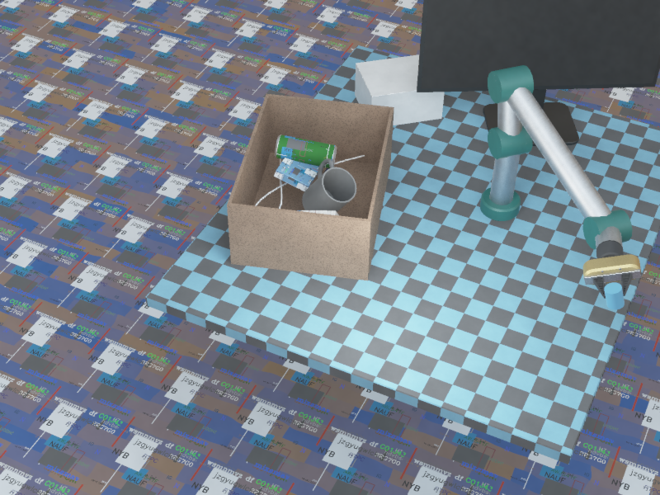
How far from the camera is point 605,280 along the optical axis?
215.5cm

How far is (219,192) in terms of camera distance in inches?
144.74

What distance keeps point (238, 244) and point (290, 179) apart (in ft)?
0.64

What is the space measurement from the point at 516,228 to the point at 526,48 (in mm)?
447

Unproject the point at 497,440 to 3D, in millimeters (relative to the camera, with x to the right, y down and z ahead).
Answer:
(447, 518, 2946)

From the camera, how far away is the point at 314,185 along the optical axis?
2.35 metres

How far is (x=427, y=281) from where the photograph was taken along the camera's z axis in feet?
7.74

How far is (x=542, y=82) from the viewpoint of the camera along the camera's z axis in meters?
2.67

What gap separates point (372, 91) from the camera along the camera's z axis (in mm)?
2696

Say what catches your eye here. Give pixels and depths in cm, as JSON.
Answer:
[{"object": "mug", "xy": [333, 186], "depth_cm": 241.5}, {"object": "box", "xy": [397, 89], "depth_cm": 270.5}]

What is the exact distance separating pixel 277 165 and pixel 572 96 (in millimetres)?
1824

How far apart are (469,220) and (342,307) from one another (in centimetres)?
40.1

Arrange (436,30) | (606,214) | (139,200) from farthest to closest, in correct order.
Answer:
(139,200) → (436,30) → (606,214)

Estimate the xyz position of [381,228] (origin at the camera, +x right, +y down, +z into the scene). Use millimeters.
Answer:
(116, -44, 2483)

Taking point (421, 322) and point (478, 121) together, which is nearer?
point (421, 322)

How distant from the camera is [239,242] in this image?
7.689 feet

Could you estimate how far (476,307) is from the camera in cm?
230.6

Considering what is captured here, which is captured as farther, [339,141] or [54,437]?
[54,437]
